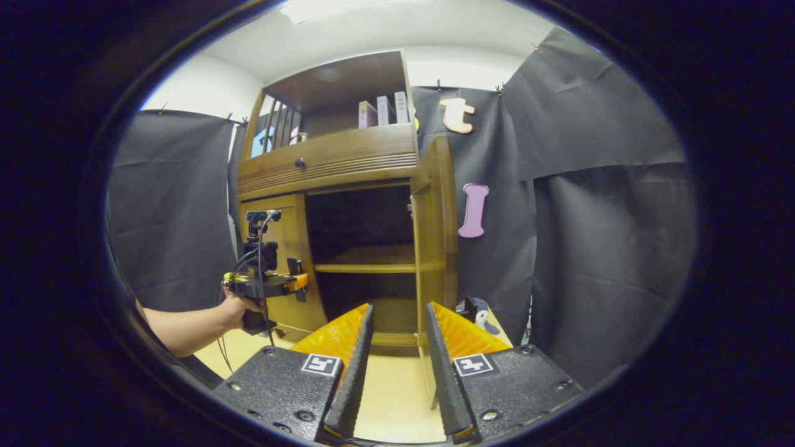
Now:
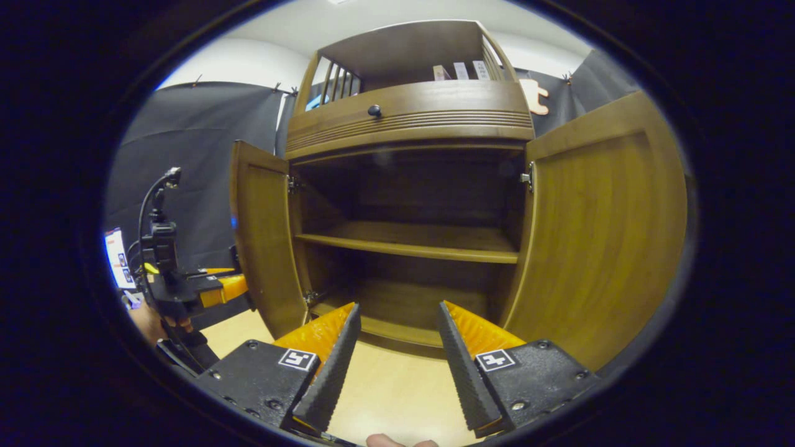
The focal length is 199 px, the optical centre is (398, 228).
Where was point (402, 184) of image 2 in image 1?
[334, 212]
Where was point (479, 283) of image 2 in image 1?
[413, 290]
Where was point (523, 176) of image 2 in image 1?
[408, 206]
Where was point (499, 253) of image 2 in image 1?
[402, 265]
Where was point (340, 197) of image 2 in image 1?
hidden
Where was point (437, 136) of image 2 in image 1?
[344, 182]
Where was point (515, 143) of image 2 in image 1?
[403, 180]
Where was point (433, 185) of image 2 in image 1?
[359, 212]
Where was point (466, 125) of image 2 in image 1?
[365, 171]
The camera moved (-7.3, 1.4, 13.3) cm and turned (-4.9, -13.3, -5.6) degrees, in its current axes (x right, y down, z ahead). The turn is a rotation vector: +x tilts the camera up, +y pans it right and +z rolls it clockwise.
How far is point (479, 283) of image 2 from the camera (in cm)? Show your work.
Match in image 1: (413, 290)
Lens distortion: too large to triangulate
Estimated depth ≈ 64.5 cm
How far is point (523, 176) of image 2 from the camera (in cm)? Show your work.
Match in image 1: (408, 206)
Lens distortion: too large to triangulate
Estimated depth ≈ 26.1 cm
